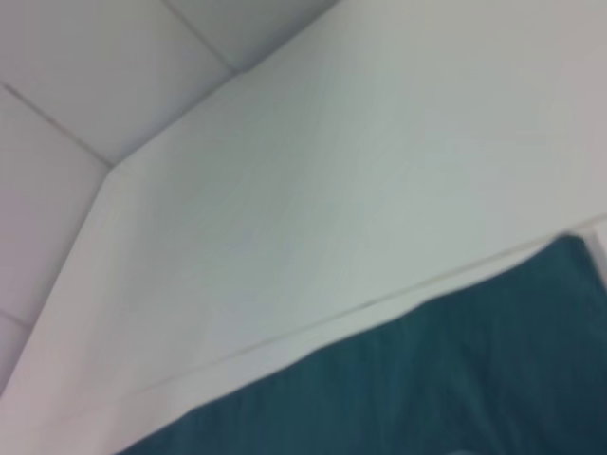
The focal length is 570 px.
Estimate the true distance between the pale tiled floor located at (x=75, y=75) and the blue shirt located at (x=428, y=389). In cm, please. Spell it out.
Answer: ninety-one centimetres
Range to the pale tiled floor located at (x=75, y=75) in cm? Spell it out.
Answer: one hundred three centimetres
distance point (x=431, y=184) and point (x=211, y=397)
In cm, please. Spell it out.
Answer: twenty-seven centimetres
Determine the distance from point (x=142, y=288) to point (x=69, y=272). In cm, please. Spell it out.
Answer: thirty-two centimetres
